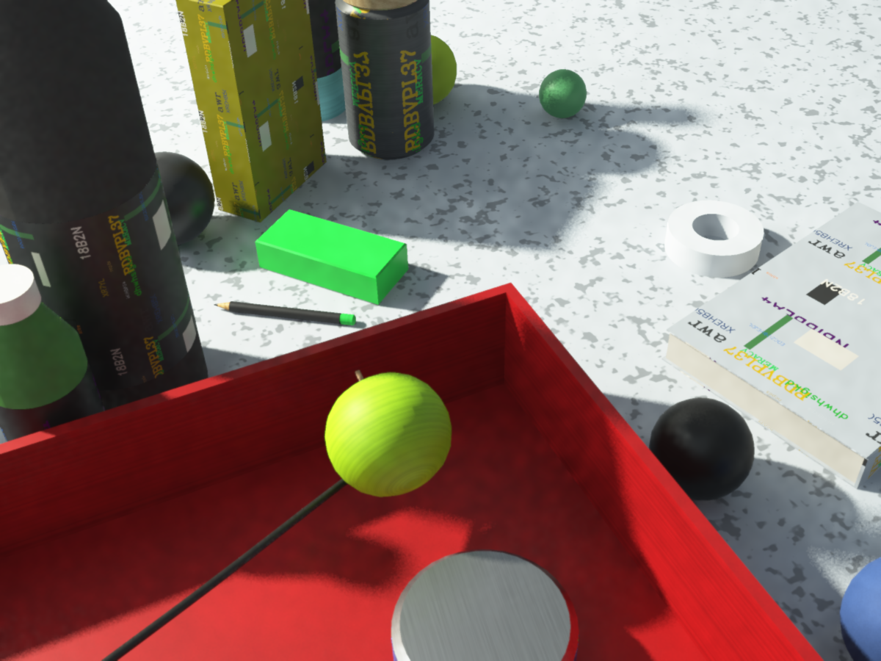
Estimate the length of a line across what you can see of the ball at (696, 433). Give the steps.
Real size ≈ 5.3 cm
Endpoints: (673, 405), (739, 486)
Size in the image = √((739 - 673)² + (486 - 405)²) = 104 px
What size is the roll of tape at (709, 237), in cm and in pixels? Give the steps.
Real size ≈ 6.3 cm
Endpoints: (667, 229), (760, 248)
Size in the image = √((760 - 667)² + (248 - 229)²) = 95 px
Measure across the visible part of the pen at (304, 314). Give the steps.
Real size ≈ 9.8 cm
Endpoints: (214, 304), (355, 320)
Size in the image = √((355 - 214)² + (320 - 304)²) = 142 px
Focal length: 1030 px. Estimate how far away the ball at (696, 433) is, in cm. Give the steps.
Distance from the camera = focal length · real size / size in the image = 1030 · 5.3 / 104 = 52.5 cm
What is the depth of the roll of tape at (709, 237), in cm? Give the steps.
Distance from the camera = focal length · real size / size in the image = 1030 · 6.3 / 95 = 68.3 cm
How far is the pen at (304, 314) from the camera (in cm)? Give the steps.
Distance from the camera = focal length · real size / size in the image = 1030 · 9.8 / 142 = 71.1 cm
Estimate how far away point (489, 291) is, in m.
0.581
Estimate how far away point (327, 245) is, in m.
0.702
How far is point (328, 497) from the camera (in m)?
0.501
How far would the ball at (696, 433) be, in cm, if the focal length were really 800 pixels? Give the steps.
Distance from the camera = focal length · real size / size in the image = 800 · 5.3 / 104 = 40.8 cm
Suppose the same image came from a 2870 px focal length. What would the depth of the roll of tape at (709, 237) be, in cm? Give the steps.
Distance from the camera = focal length · real size / size in the image = 2870 · 6.3 / 95 = 190.3 cm
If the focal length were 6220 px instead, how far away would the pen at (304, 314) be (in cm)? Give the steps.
Distance from the camera = focal length · real size / size in the image = 6220 · 9.8 / 142 = 429.3 cm
